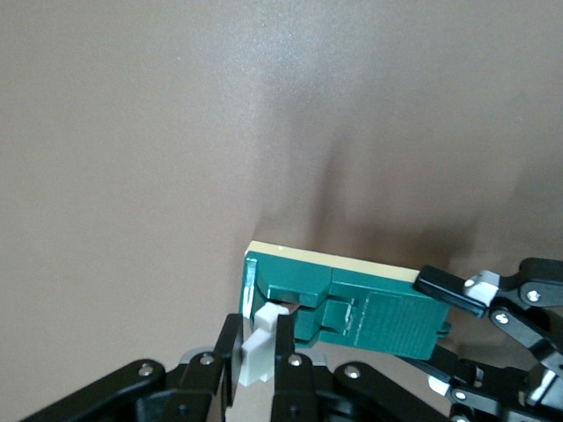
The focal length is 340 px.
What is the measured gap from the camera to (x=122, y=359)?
265 mm

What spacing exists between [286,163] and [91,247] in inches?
5.96

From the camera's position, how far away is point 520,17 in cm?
16.9

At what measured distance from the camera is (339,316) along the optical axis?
0.640 feet

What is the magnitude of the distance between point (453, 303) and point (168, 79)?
205mm

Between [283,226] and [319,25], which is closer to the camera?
[319,25]

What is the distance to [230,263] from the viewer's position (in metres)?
0.229

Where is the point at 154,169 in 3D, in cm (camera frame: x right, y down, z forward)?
(-8.3, -2.8, 21.7)

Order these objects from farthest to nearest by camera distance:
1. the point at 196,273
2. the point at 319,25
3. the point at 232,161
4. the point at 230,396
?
1. the point at 196,273
2. the point at 232,161
3. the point at 319,25
4. the point at 230,396

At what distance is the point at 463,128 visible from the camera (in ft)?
0.613

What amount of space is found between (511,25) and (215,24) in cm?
15.4

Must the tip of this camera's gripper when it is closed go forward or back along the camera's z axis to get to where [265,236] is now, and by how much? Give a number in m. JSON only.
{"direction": "forward", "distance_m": 0.056}

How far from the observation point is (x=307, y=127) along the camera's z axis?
0.197 metres

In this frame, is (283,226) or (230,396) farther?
(283,226)

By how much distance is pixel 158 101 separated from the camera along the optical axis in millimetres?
204

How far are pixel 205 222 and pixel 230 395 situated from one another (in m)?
0.116

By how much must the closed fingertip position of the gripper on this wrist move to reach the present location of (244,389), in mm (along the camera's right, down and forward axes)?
(-19, 75, 94)

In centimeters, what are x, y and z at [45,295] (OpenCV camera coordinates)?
(-18.1, 6.4, 25.7)

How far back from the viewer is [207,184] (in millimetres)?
215

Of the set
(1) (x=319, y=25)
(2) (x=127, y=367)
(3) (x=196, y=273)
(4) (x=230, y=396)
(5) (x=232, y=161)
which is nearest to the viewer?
(2) (x=127, y=367)

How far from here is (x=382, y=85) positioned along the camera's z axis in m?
0.186

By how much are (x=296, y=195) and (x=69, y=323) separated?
0.673 ft

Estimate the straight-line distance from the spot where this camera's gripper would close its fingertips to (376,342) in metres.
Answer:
0.075

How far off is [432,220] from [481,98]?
0.235 feet

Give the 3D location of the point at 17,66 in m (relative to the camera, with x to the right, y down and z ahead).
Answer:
(-0.165, -0.091, 0.209)

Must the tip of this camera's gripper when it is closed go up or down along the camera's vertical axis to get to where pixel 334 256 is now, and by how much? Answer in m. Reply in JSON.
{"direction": "up", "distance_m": 0.032}
